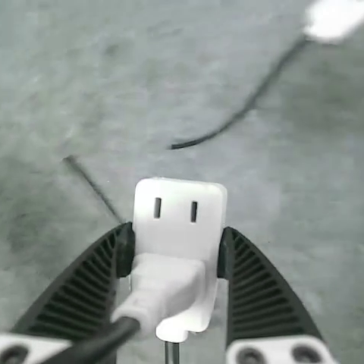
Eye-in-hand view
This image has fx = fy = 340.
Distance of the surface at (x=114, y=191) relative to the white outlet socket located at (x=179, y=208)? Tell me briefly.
approx 17.3 centimetres
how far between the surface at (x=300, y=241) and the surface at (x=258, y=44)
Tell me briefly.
15.5 centimetres or so.
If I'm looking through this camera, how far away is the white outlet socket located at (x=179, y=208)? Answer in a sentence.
The depth is 12.4 centimetres.
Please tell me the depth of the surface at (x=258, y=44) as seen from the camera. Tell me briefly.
Maybe 26.1 centimetres.
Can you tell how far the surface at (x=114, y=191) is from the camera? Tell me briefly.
About 28.8 centimetres.
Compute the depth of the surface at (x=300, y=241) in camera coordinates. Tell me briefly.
Approximately 27.1 centimetres.
